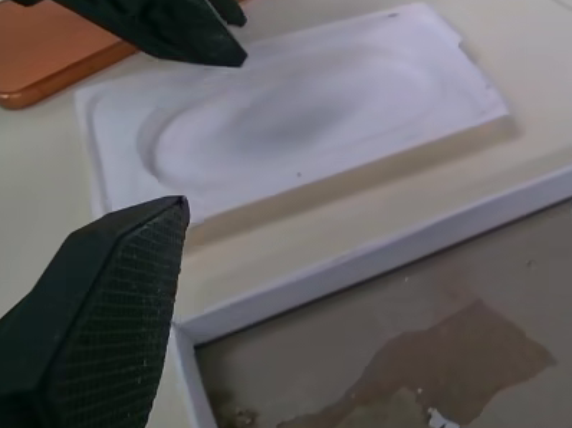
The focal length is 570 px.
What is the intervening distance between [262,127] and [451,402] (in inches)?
5.37

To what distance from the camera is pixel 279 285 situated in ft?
0.64

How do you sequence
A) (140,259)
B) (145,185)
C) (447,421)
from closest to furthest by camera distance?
(140,259)
(447,421)
(145,185)

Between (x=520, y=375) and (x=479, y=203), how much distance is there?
0.201 ft

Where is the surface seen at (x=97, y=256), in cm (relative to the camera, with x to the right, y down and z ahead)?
(-2.3, 0.5, 7.3)

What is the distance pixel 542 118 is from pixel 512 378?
4.56 inches

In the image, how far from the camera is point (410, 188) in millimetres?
220

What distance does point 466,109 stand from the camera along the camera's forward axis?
0.790ft

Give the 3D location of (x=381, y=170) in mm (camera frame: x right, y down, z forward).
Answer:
(39, -18, 228)

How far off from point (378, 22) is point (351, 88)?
0.170 feet

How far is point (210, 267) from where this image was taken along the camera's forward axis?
0.21m

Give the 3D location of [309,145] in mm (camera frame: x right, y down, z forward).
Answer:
(10, -29, 240)

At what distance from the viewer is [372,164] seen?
23.0 centimetres

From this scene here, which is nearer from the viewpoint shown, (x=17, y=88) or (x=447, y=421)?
(x=447, y=421)

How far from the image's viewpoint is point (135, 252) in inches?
3.13

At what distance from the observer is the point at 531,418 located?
6.58 inches

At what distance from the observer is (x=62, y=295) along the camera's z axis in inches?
2.65

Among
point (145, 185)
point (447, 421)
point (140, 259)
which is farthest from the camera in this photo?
point (145, 185)

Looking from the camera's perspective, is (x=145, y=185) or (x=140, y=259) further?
(x=145, y=185)

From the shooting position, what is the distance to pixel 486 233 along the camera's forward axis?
20.5 centimetres

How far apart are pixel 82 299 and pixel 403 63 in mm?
227

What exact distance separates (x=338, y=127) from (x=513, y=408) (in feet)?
0.43

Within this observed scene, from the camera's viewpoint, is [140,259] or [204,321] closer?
[140,259]
